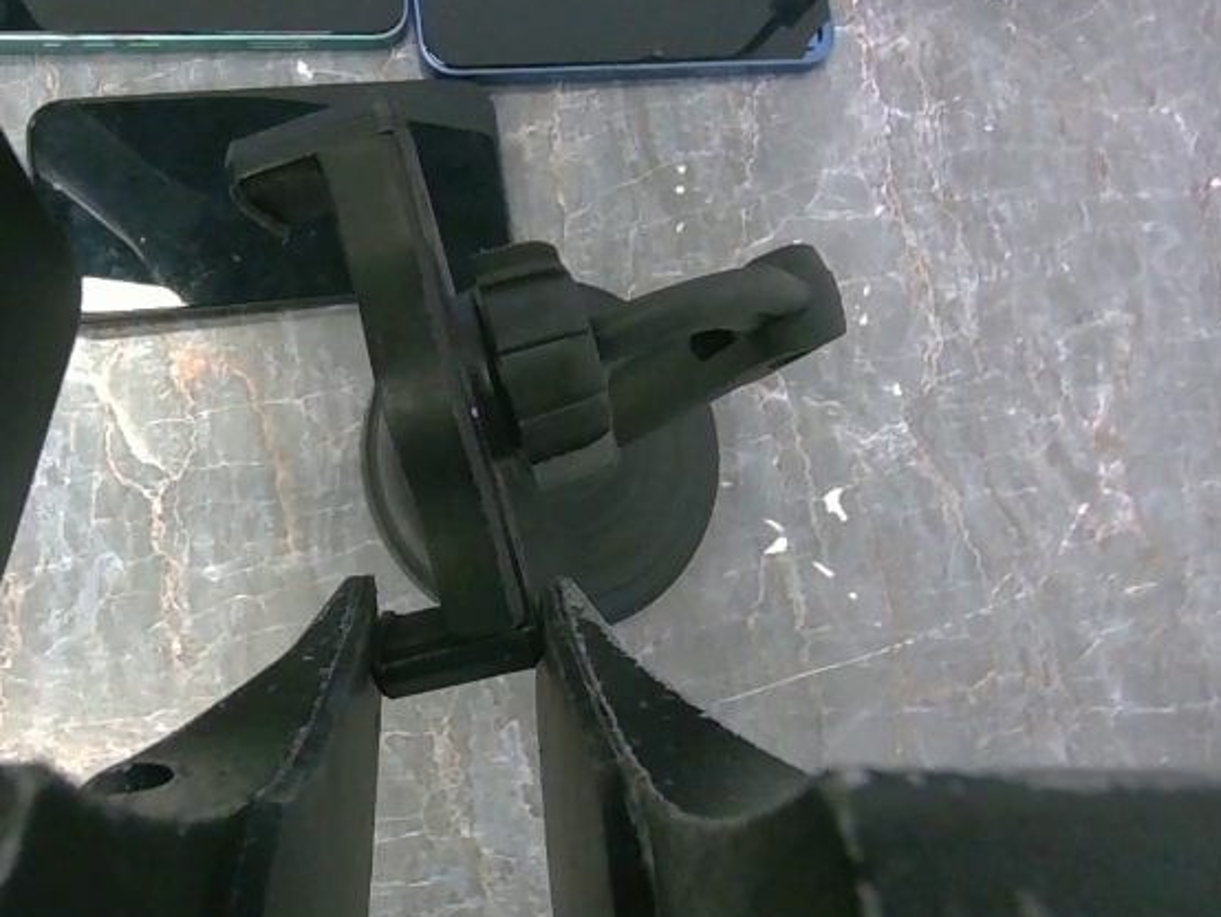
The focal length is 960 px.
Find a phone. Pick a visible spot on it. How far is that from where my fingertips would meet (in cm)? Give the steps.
Where the fingertips would meet: pixel (461, 595), depth: about 15.0 cm
Phone: pixel (525, 16), depth: about 31.8 cm
Forward = object depth - fingertip depth = 31.8 - 15.0 = 16.8 cm
Right of the fingertips: about 2.0 cm
Down from the fingertips: about -17.5 cm
Distance = sqrt(forward^2 + right^2 + down^2) = sqrt(16.8^2 + 2.0^2 + (-17.5)^2) = 24.3 cm
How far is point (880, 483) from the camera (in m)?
0.32
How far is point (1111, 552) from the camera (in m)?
0.33
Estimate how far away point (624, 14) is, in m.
0.32
